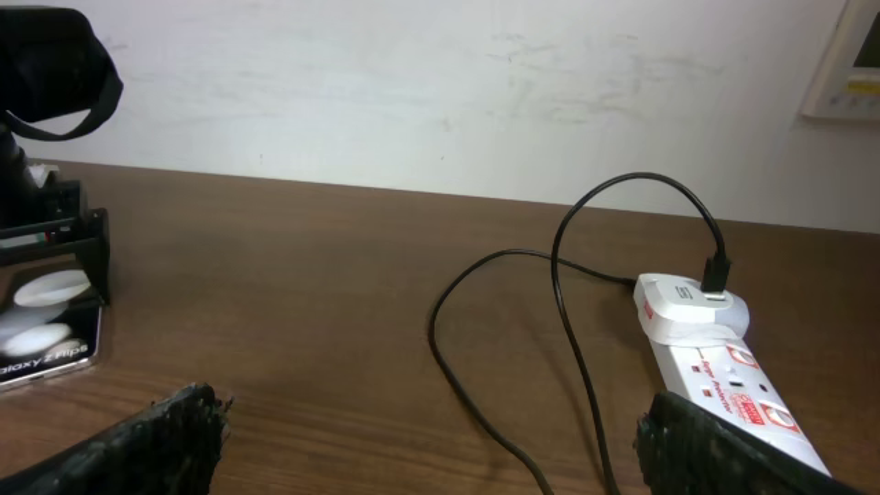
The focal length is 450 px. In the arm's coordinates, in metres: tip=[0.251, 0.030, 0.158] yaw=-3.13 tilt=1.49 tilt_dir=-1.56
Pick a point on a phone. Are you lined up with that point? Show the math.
Phone: pixel (50, 303)
Going straight down, the gripper lands: below the picture
Offset right in the picture: about -0.331 m
Offset up in the picture: about 0.240 m
Picture right, in the arm's axes = (cos(yaw), sin(yaw)) = (cos(-3.13), sin(-3.13)) = (-1.000, -0.012)
Picture up, in the arm's axes = (-sin(yaw), cos(yaw)) = (0.012, -1.000)
Move = offset right * picture right + offset up * picture up = -0.331 * (-1.000, -0.012) + 0.240 * (0.012, -1.000) = (0.334, -0.236) m
Goal = tip + move = (0.251, 0.030) + (0.334, -0.236) = (0.585, -0.206) m
Distance to move = sqrt(0.334^2 + (-0.236)^2) = 0.409 m
Lined up (within 0.02 m)? 0.409 >= 0.02, so no
